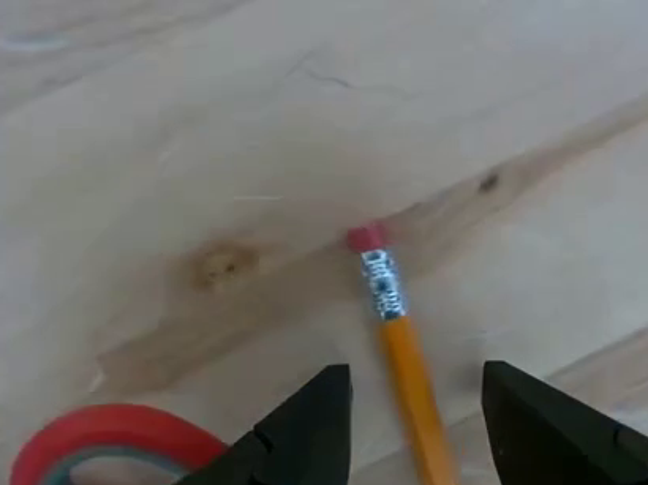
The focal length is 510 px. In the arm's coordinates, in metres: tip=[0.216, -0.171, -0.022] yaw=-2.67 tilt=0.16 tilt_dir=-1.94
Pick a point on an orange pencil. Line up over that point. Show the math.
Orange pencil: pixel (365, 237)
Going straight down, the gripper lands at: (411, 378)
Offset right in the image ≈ -0.010 m
Offset up in the image ≈ 0.031 m
Image right, in the arm's axes = (cos(yaw), sin(yaw)) = (cos(-2.67), sin(-2.67)) = (-0.891, -0.454)
Image up, in the arm's axes = (-sin(yaw), cos(yaw)) = (0.454, -0.891)
Move = offset right × image right + offset up × image up = -0.010 × (-0.891, -0.454) + 0.031 × (0.454, -0.891) = (0.023, -0.023) m
New position = tip + move = (0.216, -0.171) + (0.023, -0.023) = (0.239, -0.194) m
Distance to move = √(0.023² + (-0.023)²) = 0.033 m
Lined up already (within 0.02 m)? 0.033 ≥ 0.02, so no
